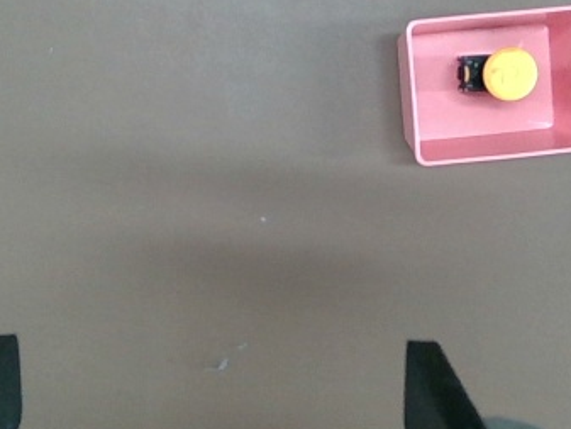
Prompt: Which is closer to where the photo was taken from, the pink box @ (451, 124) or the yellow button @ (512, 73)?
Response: The yellow button.

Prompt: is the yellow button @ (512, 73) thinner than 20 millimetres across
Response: Nope.

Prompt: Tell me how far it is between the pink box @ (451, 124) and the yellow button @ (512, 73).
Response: Approximately 9.7 centimetres.

